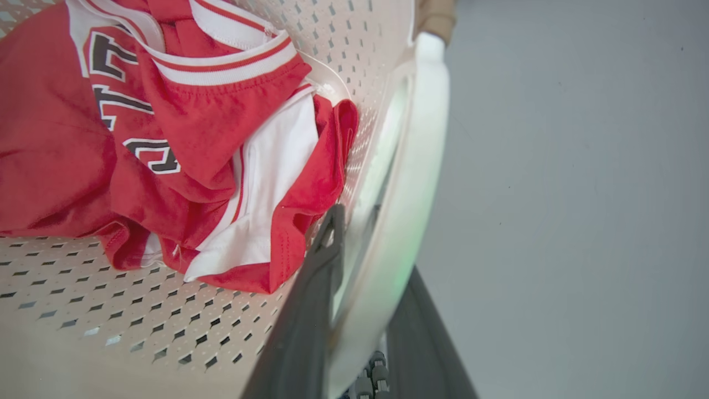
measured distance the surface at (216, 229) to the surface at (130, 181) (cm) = 6
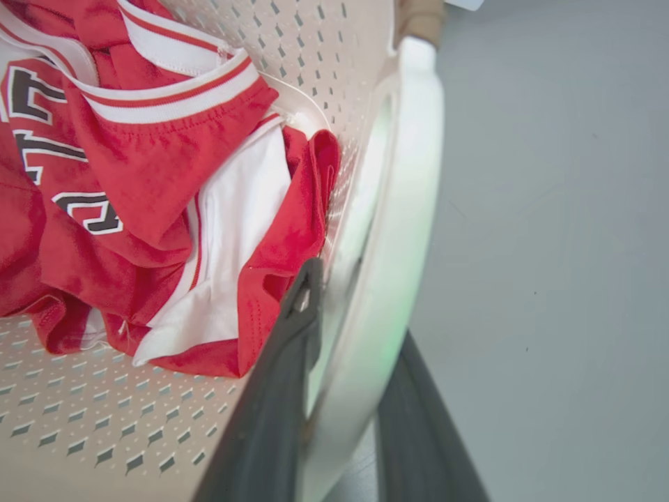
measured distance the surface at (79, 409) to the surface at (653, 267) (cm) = 40
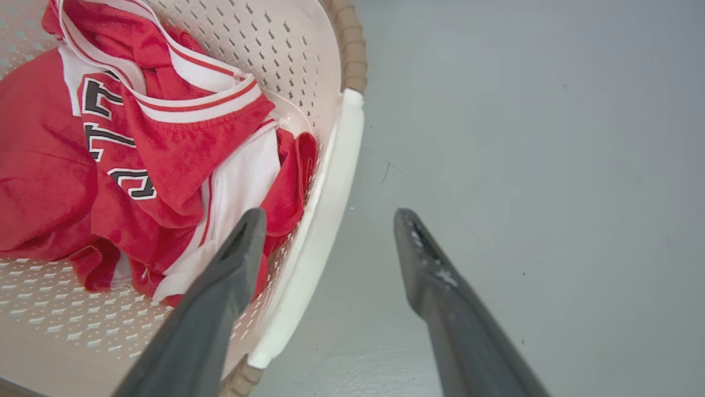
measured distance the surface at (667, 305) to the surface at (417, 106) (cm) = 30
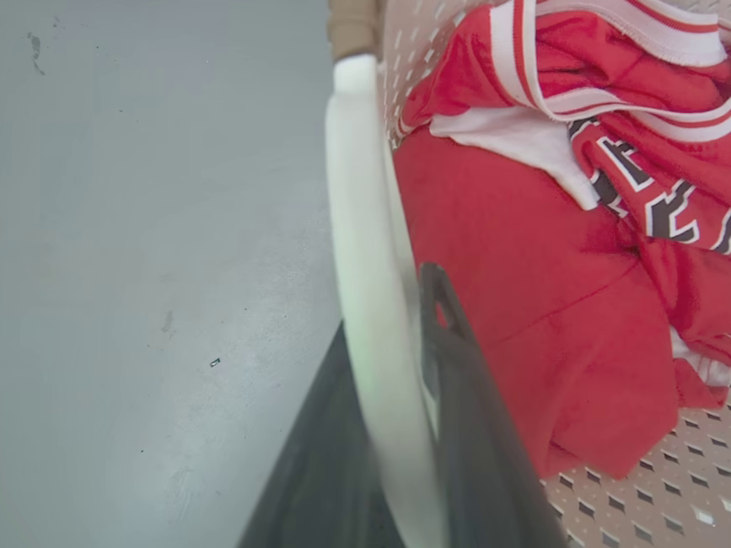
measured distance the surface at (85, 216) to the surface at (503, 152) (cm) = 42
